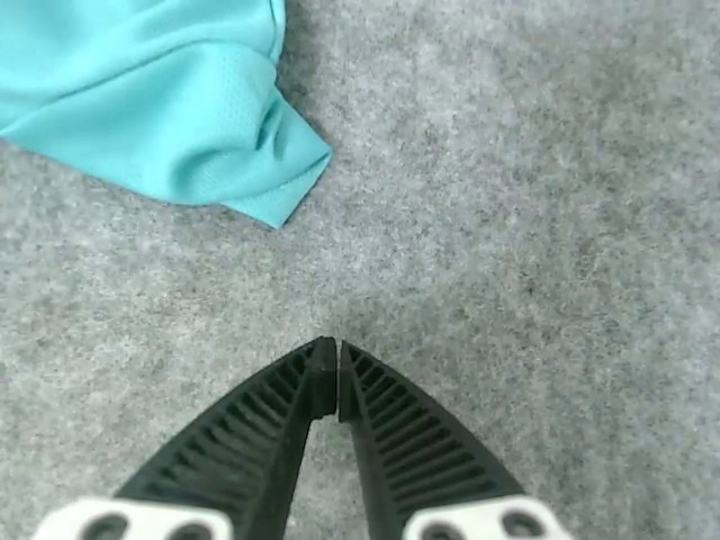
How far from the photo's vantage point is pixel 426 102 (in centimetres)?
14.4

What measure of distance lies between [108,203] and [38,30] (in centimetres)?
4.6

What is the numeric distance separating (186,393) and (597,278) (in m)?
0.115

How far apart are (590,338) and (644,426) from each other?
2.6 cm

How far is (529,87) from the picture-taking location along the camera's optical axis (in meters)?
0.144

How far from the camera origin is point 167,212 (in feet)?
0.459

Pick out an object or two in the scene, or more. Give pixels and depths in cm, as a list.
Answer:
- teal shirt [169,101]: 12.4 cm

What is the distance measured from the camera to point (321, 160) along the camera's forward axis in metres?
0.138

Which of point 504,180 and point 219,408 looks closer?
point 219,408

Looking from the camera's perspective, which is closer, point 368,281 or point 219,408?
point 219,408

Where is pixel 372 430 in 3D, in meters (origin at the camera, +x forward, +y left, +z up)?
(0.097, 0.000, -0.030)

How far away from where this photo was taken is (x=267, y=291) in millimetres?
138

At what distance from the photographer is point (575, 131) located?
0.143m

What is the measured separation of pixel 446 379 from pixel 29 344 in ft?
0.366

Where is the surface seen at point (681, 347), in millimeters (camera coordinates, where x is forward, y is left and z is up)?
(136, -83, -20)

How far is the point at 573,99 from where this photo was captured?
0.144 metres

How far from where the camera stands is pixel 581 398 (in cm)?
13.4
